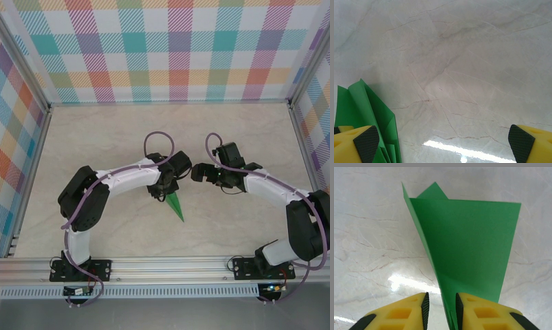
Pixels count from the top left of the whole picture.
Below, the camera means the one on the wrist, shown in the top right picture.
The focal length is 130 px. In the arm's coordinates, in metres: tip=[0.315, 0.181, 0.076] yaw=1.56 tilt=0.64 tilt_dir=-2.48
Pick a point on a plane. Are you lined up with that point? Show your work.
Plane: pixel (357, 105)
Spot straight below the gripper: (467, 113)
Error right in the picture: about -0.164 m
Error up in the picture: about 0.003 m
Picture right, in the arm's axes = (cos(yaw), sin(yaw)) = (cos(1.56), sin(1.56)) = (0.011, 1.000)
Picture up, in the arm's axes = (-sin(yaw), cos(yaw)) = (-1.000, 0.011)
Move = error right * picture right + error up * picture up = -0.164 * (0.011, 1.000) + 0.003 * (-1.000, 0.011) = (-0.005, -0.164) m
New position = tip + move = (0.315, 0.181) + (-0.005, -0.164) = (0.310, 0.017) m
Distance to move = sqrt((-0.005)^2 + (-0.164)^2) = 0.164 m
Lined up (within 0.02 m)? 0.164 >= 0.02, so no
